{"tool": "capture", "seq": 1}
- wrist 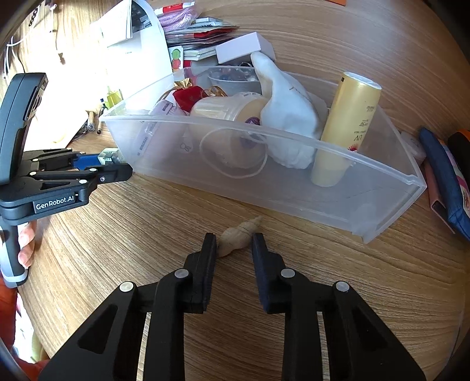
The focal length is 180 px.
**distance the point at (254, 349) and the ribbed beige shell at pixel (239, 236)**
8.1 centimeters

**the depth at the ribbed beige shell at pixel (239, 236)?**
12.5 centimeters

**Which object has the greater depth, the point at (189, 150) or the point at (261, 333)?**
the point at (189, 150)

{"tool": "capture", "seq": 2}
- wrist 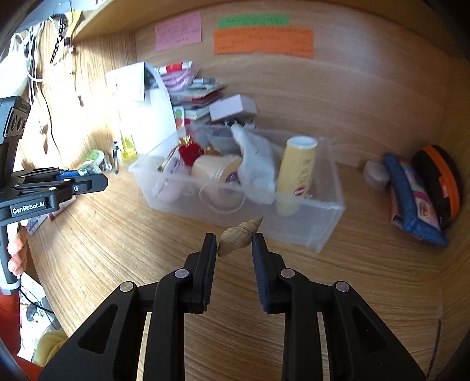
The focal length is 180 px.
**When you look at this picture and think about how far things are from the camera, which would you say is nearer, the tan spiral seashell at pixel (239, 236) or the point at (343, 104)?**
the tan spiral seashell at pixel (239, 236)

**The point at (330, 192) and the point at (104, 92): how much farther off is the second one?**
14.5 centimeters

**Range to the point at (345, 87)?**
24.9 centimeters

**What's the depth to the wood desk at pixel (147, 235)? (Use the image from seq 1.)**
13.6 centimeters

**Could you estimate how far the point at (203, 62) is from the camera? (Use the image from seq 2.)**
33.1 centimeters

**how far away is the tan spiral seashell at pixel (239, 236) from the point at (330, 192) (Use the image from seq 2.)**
12.7 centimeters

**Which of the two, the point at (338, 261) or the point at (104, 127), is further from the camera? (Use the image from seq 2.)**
the point at (104, 127)

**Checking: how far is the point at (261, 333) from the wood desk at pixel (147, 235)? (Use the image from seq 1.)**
11.4 centimeters

